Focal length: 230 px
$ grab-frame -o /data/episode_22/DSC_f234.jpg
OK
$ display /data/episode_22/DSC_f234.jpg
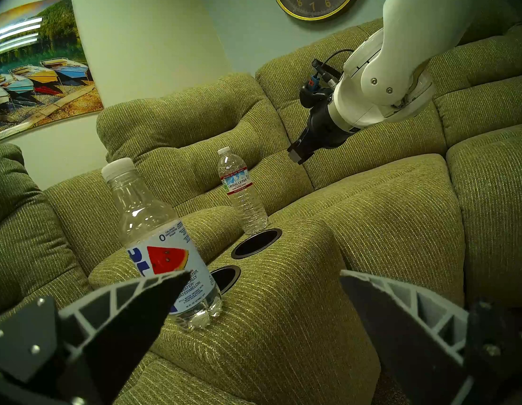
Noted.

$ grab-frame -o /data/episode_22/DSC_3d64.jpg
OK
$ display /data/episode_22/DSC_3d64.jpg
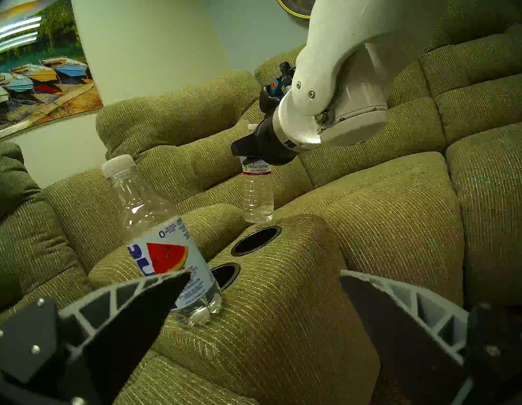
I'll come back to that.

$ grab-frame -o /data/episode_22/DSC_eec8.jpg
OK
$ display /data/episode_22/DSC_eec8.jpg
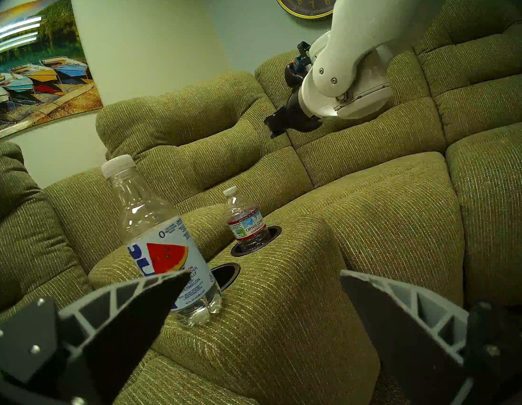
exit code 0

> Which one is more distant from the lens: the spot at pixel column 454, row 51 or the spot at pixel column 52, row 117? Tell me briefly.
The more distant is the spot at pixel column 52, row 117.
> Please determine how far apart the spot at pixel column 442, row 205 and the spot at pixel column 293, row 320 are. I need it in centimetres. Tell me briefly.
About 41.3 cm.
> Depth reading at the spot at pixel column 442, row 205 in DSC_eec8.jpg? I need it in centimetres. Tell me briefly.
Its depth is about 45.3 cm.
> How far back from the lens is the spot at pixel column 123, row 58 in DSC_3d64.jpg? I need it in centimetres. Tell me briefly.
About 117.6 cm from the camera.
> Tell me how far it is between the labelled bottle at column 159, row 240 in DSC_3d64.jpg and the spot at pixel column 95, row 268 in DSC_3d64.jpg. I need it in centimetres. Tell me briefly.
Best guess: 40.3 cm.
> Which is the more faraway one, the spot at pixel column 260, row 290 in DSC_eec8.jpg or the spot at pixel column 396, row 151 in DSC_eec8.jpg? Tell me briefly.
The spot at pixel column 396, row 151 in DSC_eec8.jpg is deeper.
